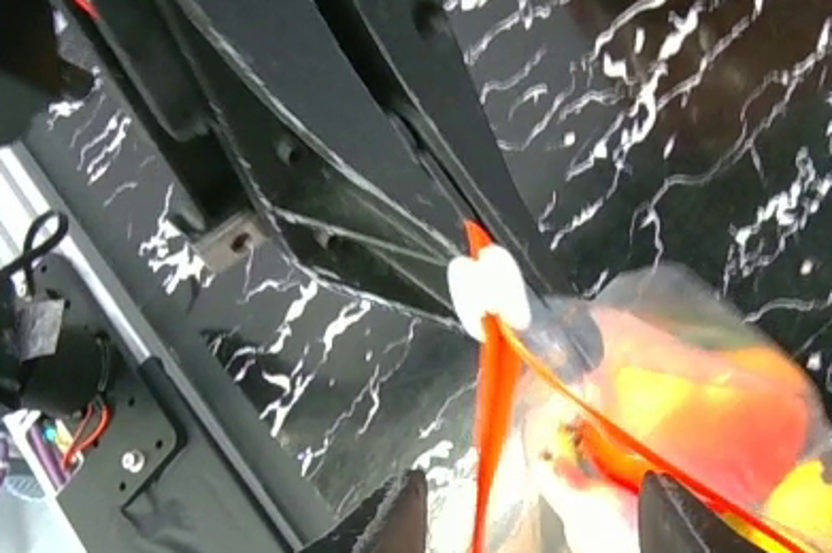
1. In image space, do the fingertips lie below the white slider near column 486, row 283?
yes
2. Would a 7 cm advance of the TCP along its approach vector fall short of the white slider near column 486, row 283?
no
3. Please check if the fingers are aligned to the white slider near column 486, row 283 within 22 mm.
yes
